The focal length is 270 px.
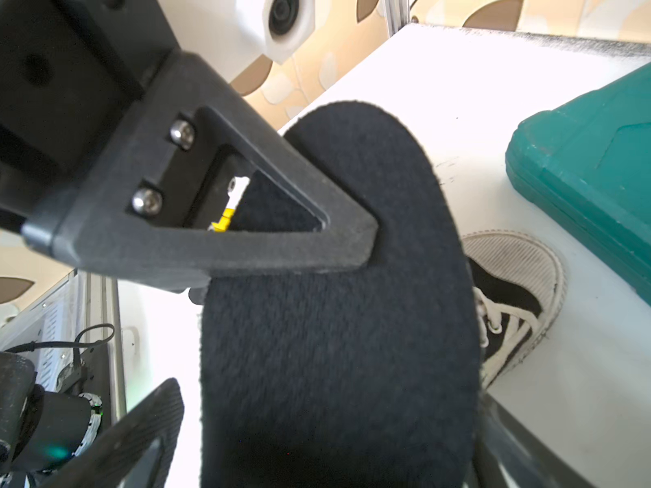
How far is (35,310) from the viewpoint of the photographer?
0.518 m

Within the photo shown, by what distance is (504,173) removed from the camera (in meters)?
0.304

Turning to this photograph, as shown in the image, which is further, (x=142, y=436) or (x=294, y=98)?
(x=294, y=98)

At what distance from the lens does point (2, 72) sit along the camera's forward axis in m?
0.051

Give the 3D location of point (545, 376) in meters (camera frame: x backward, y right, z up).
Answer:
(-0.207, 0.155, -0.088)

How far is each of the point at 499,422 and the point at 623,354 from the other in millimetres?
199

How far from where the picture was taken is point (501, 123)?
34.2cm

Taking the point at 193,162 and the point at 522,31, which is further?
the point at 522,31

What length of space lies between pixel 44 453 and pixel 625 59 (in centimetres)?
74.7

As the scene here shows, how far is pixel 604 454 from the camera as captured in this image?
0.180 m

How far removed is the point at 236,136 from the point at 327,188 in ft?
0.100

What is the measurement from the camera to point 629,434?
0.181 meters

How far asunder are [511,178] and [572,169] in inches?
2.37

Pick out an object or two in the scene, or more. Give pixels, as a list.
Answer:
- insole [335,337]

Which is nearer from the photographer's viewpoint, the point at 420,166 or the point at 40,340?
the point at 420,166

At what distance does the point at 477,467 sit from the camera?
0.087 meters

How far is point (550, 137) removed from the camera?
0.810 feet

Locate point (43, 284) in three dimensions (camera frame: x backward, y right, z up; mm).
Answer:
(-540, -597, -80)
